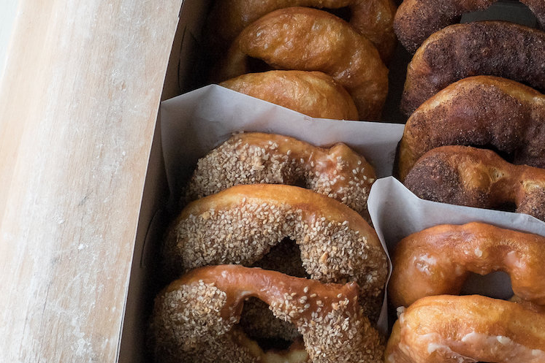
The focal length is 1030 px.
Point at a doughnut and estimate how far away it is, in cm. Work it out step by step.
Position in the image: (240, 359)
Edges: (150, 324), (383, 348)
Apparent size = sqrt((383 - 150)**2 + (348 - 324)**2) = 234 px
Actual size ~ 9.8 cm
Depth = focal length * actual size / apparent size = 1030 * 9.8 / 234 = 43.1 cm
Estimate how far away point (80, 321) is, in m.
0.446
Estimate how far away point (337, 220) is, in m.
0.428
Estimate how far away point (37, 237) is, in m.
0.457
